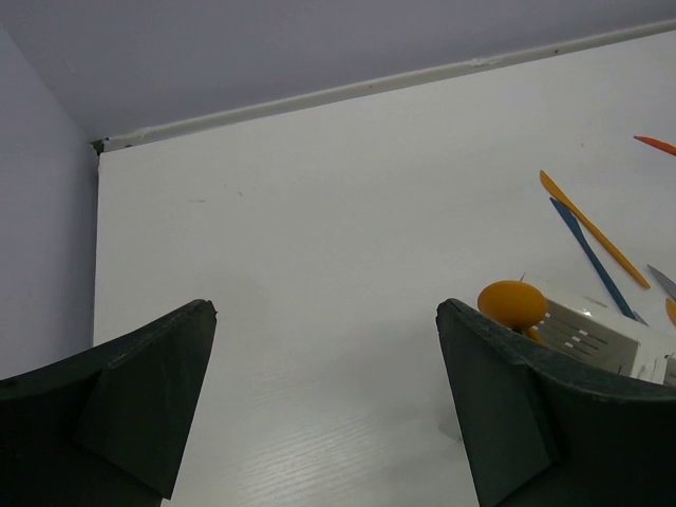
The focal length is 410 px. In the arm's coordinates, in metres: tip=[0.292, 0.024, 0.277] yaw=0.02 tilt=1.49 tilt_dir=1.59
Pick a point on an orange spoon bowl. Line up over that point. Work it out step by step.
Orange spoon bowl: at (511, 303)
Going straight down, the gripper lands at: (350, 444)
Error right in the picture ≈ 0.107 m
Error up in the picture ≈ 0.050 m
Picture right, in the arm's axes = (cos(yaw), sin(yaw)) = (cos(0.02), sin(0.02)) = (1.000, 0.020)
Picture up, in the arm's axes = (-sin(yaw), cos(yaw)) = (-0.020, 1.000)
Move = error right × picture right + error up × picture up = 0.107 × (1.000, 0.020) + 0.050 × (-0.020, 1.000) = (0.106, 0.052) m
New position = tip + move = (0.292, 0.024) + (0.106, 0.052) = (0.398, 0.076) m
Distance to move = √(0.106² + 0.052²) = 0.118 m
Lined up already (within 0.02 m)? 0.118 ≥ 0.02, so no
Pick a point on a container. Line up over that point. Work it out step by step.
Container: at (597, 330)
Going straight down, the gripper lands at: (350, 444)
Error right in the picture ≈ 0.181 m
Error up in the picture ≈ 0.050 m
Picture right, in the arm's axes = (cos(yaw), sin(yaw)) = (cos(0.02), sin(0.02)) = (1.000, 0.020)
Picture up, in the arm's axes = (-sin(yaw), cos(yaw)) = (-0.020, 1.000)
Move = error right × picture right + error up × picture up = 0.181 × (1.000, 0.020) + 0.050 × (-0.020, 1.000) = (0.180, 0.054) m
New position = tip + move = (0.292, 0.024) + (0.180, 0.054) = (0.472, 0.078) m
Distance to move = √(0.180² + 0.054²) = 0.188 m
Lined up already (within 0.02 m)? 0.188 ≥ 0.02, so no
